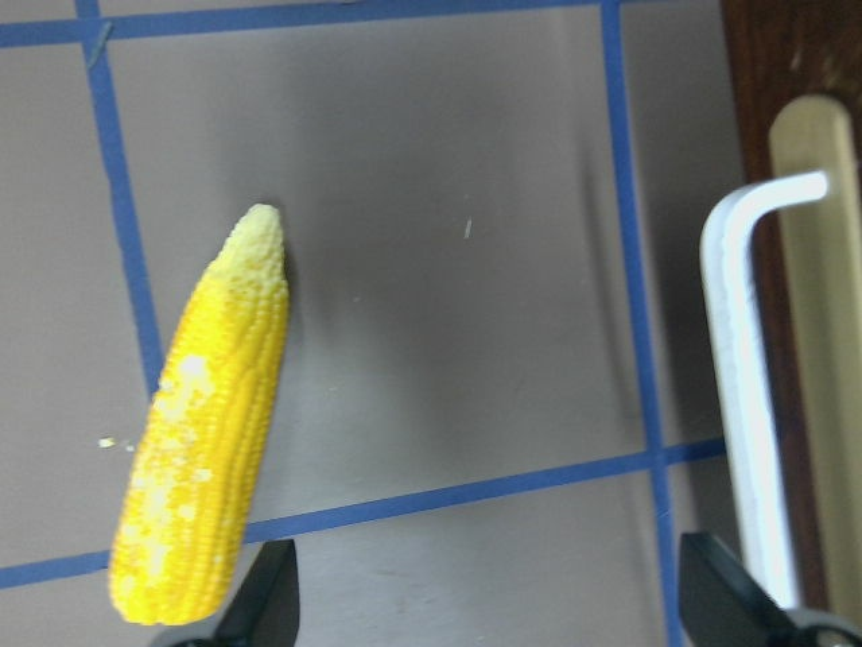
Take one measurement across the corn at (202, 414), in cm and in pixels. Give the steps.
Real size ≈ 4.8 cm
Edges: (152, 402), (267, 430)
Apparent size = √((267 - 152)² + (430 - 402)²) = 118 px
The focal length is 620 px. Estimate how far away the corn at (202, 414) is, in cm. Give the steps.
Depth = focal length × real size / apparent size = 620 × 4.8 / 118 = 25.2 cm
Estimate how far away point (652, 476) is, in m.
0.336
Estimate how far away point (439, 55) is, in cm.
29.9
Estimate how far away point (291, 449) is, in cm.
30.6
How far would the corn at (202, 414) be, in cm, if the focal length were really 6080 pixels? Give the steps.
Depth = focal length × real size / apparent size = 6080 × 4.8 / 118 = 247.3 cm
